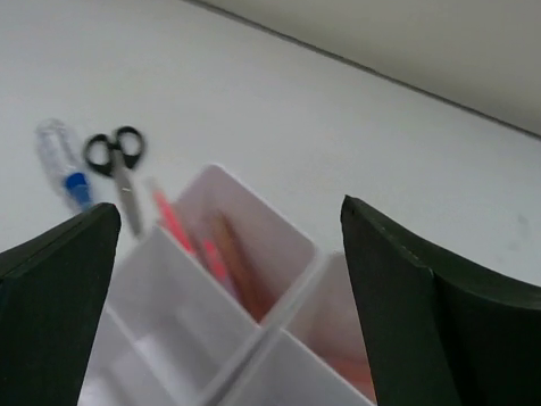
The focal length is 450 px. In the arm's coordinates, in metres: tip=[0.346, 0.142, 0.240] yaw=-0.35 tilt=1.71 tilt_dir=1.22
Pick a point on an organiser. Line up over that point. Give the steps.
Organiser: at (176, 339)
Going straight down, the gripper lands at: (240, 356)
Offset right in the picture ~ -0.049 m
Offset up in the picture ~ 0.053 m
Picture right, in the arm's axes = (cos(yaw), sin(yaw)) = (cos(-0.35), sin(-0.35)) = (0.939, -0.343)
Picture up, in the arm's axes = (-sin(yaw), cos(yaw)) = (0.343, 0.939)
Move = offset right * picture right + offset up * picture up = -0.049 * (0.939, -0.343) + 0.053 * (0.343, 0.939) = (-0.028, 0.067) m
Goal = tip + move = (0.346, 0.142) + (-0.028, 0.067) = (0.318, 0.209) m
Distance to move = sqrt((-0.028)**2 + 0.067**2) = 0.073 m
Lined up before moving (within 0.02 m)? 0.073 >= 0.02, so no
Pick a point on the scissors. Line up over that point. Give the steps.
Scissors: at (121, 160)
Going straight down, the gripper lands at: (240, 356)
Offset right in the picture ~ -0.128 m
Offset up in the picture ~ 0.243 m
Picture right, in the arm's axes = (cos(yaw), sin(yaw)) = (cos(-0.35), sin(-0.35)) = (0.939, -0.343)
Picture up, in the arm's axes = (-sin(yaw), cos(yaw)) = (0.343, 0.939)
Move = offset right * picture right + offset up * picture up = -0.128 * (0.939, -0.343) + 0.243 * (0.343, 0.939) = (-0.037, 0.272) m
Goal = tip + move = (0.346, 0.142) + (-0.037, 0.272) = (0.309, 0.414) m
Distance to move = sqrt((-0.037)**2 + 0.272**2) = 0.275 m
Lined up before moving (within 0.02 m)? 0.275 >= 0.02, so no
